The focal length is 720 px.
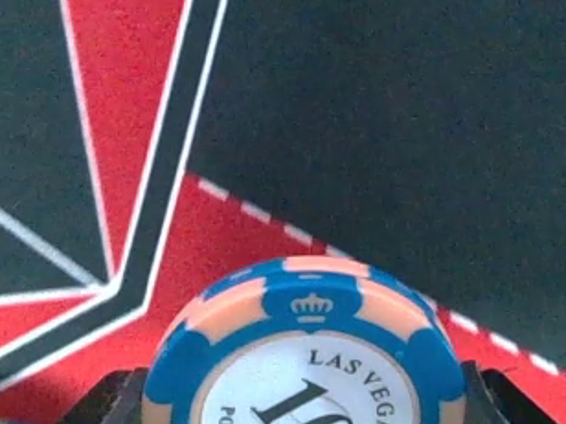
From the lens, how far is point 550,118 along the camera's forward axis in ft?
0.358

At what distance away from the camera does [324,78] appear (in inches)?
4.27

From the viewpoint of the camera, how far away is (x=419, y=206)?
0.113 m

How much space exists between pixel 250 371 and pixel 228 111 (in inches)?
1.67

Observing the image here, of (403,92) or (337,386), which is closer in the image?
(337,386)

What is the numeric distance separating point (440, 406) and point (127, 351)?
0.055 m

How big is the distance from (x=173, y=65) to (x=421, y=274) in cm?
5.1

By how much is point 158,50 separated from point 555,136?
6.3 cm

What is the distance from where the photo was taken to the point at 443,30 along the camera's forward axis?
10.6cm

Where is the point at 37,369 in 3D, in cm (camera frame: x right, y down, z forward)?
(-4.1, 2.6, 12.3)

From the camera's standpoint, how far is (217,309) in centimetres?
8.2

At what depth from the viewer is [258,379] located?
3.39 inches

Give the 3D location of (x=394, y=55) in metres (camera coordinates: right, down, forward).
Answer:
(0.017, -0.024, 0.107)

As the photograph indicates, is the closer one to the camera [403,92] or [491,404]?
[491,404]

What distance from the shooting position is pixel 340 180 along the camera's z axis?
0.369ft

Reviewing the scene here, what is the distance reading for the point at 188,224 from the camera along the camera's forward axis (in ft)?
0.378

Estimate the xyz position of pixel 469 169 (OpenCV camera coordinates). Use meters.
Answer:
(0.029, -0.007, 0.112)

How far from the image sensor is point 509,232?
0.374 ft

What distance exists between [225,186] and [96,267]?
0.025 metres

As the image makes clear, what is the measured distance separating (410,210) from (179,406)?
4.8 cm

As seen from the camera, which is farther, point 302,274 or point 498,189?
point 498,189
